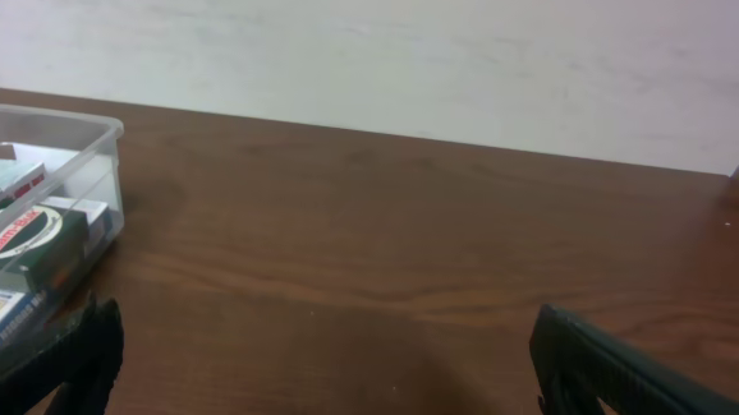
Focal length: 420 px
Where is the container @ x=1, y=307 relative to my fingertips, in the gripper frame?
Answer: Left: 20.4 centimeters; down: 10.6 centimeters; forward: 12.8 centimeters.
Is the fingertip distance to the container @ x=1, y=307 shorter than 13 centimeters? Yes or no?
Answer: No.
